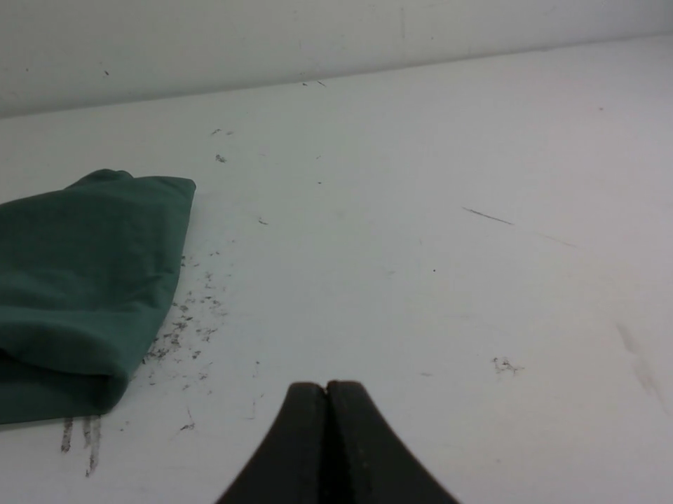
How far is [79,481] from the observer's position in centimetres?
29.3

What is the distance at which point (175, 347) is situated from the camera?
369 mm

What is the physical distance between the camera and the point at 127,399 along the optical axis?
33.7cm

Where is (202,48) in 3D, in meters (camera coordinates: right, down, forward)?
(-0.155, -0.235, 0.732)

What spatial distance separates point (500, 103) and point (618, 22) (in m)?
0.250

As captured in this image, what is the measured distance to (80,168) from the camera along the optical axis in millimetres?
586

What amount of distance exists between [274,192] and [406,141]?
14.5cm

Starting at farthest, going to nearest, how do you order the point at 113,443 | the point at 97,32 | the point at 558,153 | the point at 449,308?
the point at 97,32, the point at 558,153, the point at 449,308, the point at 113,443

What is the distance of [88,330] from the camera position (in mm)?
311

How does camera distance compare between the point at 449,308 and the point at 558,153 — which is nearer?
the point at 449,308

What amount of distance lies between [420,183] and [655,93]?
28.7 centimetres

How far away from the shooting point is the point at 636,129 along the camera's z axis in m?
0.574

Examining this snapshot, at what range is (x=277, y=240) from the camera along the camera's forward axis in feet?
1.508

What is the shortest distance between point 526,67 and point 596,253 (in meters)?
0.377

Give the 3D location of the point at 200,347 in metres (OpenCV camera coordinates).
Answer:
(-0.079, 0.056, 0.367)

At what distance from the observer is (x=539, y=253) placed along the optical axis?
428 mm

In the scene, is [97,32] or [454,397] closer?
[454,397]

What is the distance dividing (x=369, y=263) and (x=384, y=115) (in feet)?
0.888

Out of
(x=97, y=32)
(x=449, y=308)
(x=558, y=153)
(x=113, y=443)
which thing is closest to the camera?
(x=113, y=443)

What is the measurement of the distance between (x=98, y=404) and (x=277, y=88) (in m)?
0.509

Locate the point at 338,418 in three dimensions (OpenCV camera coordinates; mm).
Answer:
(0, 26, 98)

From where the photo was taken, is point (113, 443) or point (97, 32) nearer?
point (113, 443)

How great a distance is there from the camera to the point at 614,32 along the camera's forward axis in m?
0.789
